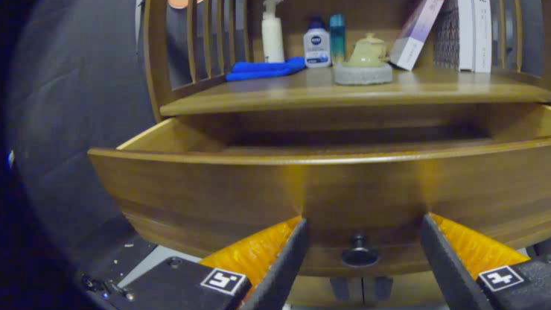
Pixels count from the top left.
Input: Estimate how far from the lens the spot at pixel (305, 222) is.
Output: I'd estimate 14.3 centimeters.
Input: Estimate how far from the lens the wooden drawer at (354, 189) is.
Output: I'd estimate 12.6 centimeters.
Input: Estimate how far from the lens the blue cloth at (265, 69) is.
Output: I'd estimate 44.5 centimeters.
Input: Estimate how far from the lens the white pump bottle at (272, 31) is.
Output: I'd estimate 46.9 centimeters.
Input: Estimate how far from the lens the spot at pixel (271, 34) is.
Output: I'd estimate 47.3 centimeters.
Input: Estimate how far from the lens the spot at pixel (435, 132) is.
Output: I'd estimate 34.3 centimeters.
